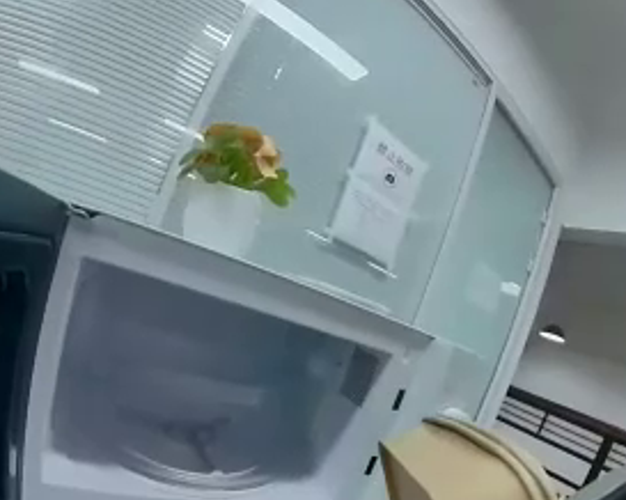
depth order the spot at [278, 122] vs the spot at [491, 466] - farther: The spot at [278, 122].
distance camera to the spot at [551, 299]: 439 cm.
3D distance between the spot at [551, 299] and the spot at [363, 219]: 455 cm.
